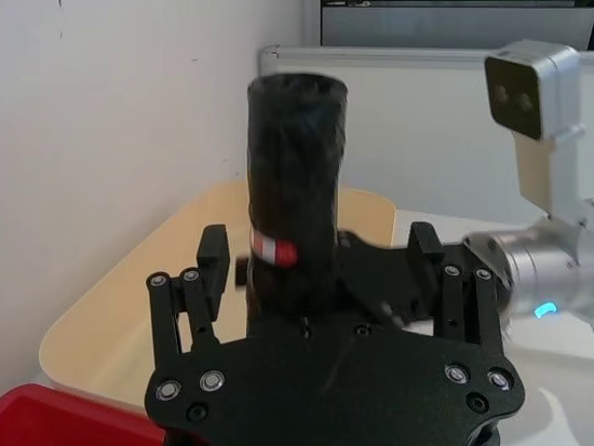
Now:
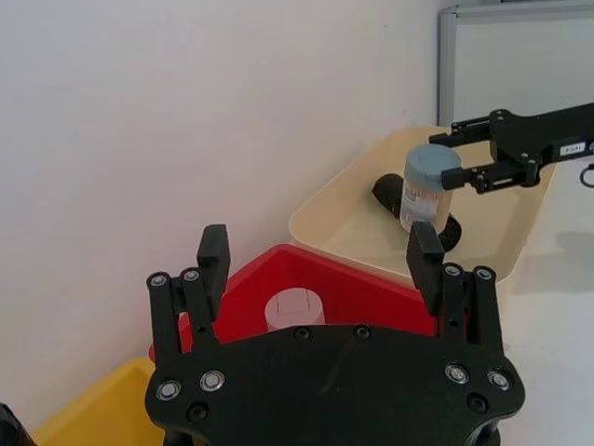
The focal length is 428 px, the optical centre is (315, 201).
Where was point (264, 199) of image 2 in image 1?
[7, 300]
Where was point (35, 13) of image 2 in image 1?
out of view
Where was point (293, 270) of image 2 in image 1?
[42, 426]
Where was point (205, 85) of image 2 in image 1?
out of view
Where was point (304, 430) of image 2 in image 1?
on the gripper
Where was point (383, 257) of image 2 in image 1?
hidden
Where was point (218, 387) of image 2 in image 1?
on the gripper
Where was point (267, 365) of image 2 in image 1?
on the gripper
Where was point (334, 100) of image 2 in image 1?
[125, 150]
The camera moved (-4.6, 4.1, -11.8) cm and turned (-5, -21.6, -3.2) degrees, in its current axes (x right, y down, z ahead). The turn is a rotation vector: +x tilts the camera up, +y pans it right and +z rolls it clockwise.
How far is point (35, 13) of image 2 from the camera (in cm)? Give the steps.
Match in image 1: out of view, so can't triangulate
Depth ≈ 30.9 cm
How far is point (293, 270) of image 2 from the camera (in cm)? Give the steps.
Match in image 1: (42, 426)
Lens distortion: small
Without the rotation = (42, 426) rotated by (5, 21.6, 3.2) degrees = (229, 344)
Parallax in y = 344 - 270 = 74 px
Pixels from centre = 344 - 201 = 143 px
Depth = (focal length · move down - pixels from centre · move ahead) / parallax = (428 · 4.1 - 143 · (-11.8)) / 74 = (1754.8 - (-1687.4)) / 74 = 3442.2 / 74 = 46.5 cm
